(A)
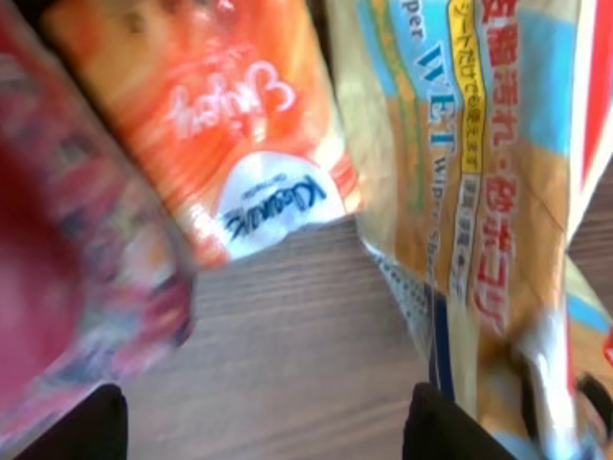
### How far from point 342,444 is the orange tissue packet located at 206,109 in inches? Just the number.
7.2

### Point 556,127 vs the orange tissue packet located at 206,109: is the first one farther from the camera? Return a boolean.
False

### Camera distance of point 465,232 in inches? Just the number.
4.5

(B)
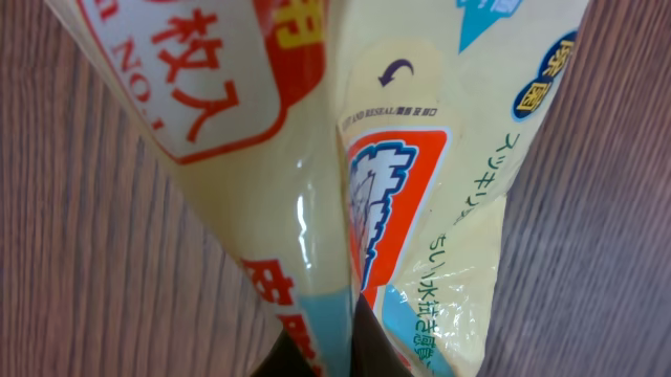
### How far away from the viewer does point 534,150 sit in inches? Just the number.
5.8

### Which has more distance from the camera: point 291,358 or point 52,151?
point 52,151

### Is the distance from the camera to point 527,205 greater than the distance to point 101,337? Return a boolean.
False

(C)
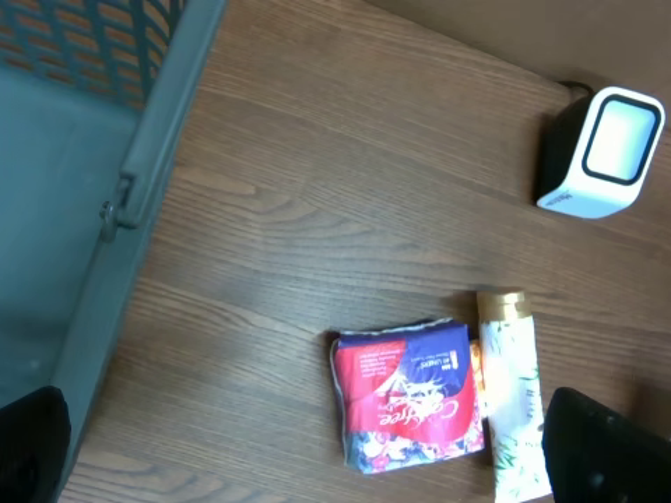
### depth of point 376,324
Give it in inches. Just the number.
19.0

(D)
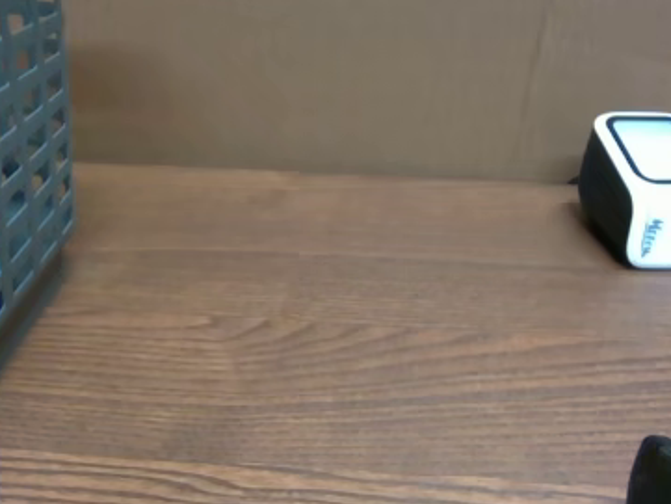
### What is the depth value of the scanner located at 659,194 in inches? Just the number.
18.1

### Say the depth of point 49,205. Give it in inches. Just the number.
14.7

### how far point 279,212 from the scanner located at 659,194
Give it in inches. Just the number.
11.9

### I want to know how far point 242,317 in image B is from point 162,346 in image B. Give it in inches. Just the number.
1.8

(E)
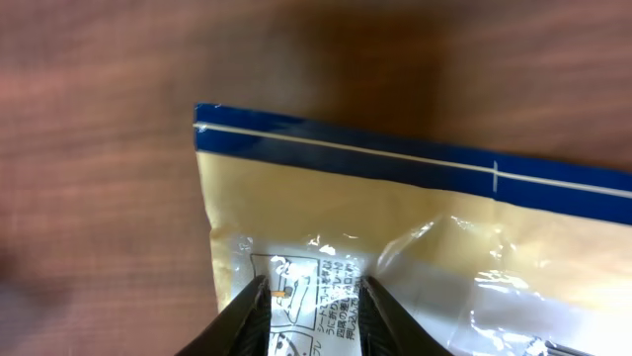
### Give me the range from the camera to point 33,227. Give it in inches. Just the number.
4.3

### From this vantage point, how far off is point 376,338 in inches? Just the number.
3.0

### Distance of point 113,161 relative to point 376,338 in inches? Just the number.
3.5

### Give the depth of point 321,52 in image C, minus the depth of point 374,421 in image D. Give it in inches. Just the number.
7.1

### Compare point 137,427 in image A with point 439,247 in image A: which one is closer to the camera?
point 137,427 in image A

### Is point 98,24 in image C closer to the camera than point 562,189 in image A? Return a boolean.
False

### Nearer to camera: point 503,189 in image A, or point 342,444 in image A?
point 503,189 in image A

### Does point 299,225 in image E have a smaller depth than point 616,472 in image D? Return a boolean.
True

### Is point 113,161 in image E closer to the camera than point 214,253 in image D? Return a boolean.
True

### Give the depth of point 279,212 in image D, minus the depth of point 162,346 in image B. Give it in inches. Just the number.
14.4

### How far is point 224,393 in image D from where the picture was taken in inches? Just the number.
13.4

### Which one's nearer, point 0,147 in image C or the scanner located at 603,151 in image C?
point 0,147 in image C

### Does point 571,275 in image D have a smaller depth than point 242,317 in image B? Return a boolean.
False

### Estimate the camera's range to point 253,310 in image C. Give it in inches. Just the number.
17.8

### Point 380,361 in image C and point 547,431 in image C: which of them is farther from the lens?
point 380,361 in image C

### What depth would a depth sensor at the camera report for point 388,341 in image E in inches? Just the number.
2.5

